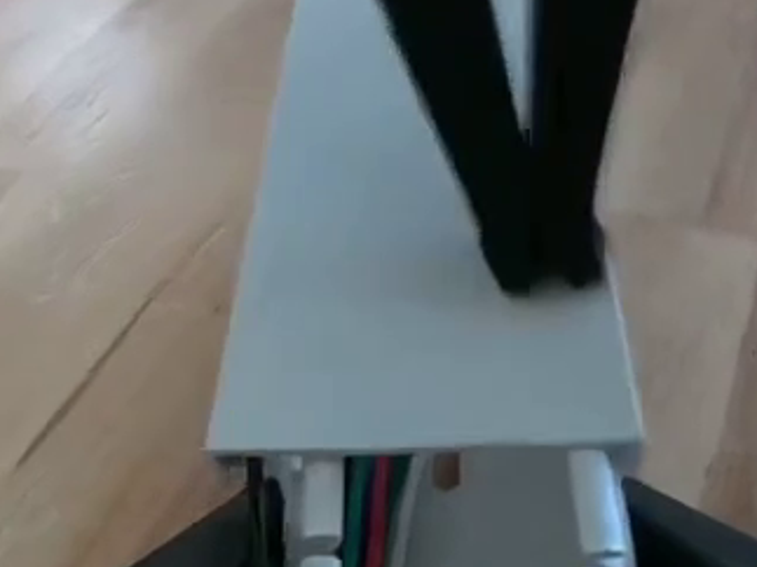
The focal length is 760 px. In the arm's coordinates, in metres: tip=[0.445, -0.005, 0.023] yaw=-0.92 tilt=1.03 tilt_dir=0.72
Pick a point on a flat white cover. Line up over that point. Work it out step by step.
Flat white cover: pixel (427, 242)
Where the gripper would land: (455, 522)
Offset right in the image ≈ -0.001 m
Offset up in the image ≈ 0.028 m
Image right, in the arm's axes = (cos(yaw), sin(yaw)) = (cos(-0.92), sin(-0.92)) = (0.606, -0.796)
Image up, in the arm's axes = (-sin(yaw), cos(yaw)) = (0.796, 0.606)
Move = offset right × image right + offset up × image up = -0.001 × (0.606, -0.796) + 0.028 × (0.796, 0.606) = (0.022, 0.018) m
Target = tip + move = (0.445, -0.005) + (0.022, 0.018) = (0.467, 0.013) m
Length of the move = √(0.022² + 0.018²) = 0.028 m
Already lined up (within 0.02 m)? 0.028 ≥ 0.02, so no
